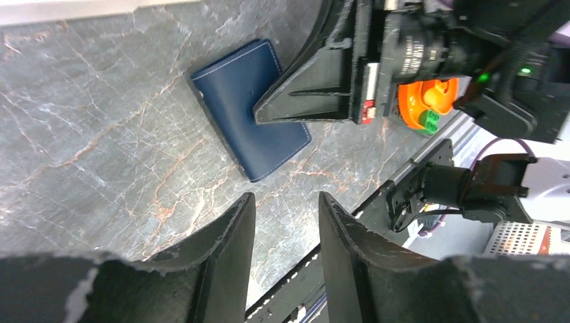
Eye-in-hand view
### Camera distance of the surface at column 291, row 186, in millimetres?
306 millimetres

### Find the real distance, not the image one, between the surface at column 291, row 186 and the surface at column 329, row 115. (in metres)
0.090 metres

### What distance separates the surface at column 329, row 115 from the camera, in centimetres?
25.5 centimetres

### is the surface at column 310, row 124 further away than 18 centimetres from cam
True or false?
true

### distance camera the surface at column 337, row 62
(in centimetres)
23.0 centimetres

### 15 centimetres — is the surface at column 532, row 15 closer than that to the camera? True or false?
false

